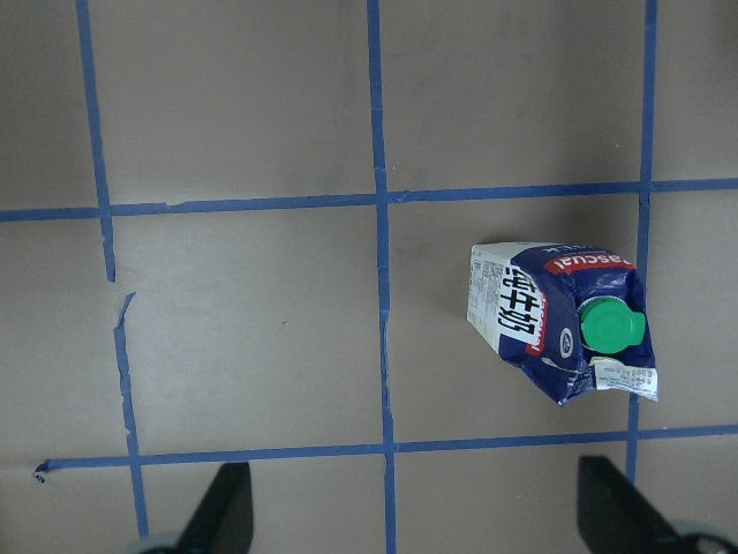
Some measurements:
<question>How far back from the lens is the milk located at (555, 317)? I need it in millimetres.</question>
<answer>331 millimetres or so.</answer>
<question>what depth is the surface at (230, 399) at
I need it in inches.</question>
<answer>I'd estimate 20.0 inches.</answer>
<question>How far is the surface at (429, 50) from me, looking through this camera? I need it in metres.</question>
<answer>Approximately 0.457 metres.</answer>
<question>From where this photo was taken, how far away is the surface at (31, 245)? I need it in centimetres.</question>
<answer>Maybe 47.8 centimetres.</answer>
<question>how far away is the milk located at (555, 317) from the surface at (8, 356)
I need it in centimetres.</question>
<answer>Looks like 48.2 centimetres.</answer>
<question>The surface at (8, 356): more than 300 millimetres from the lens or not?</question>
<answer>Yep</answer>
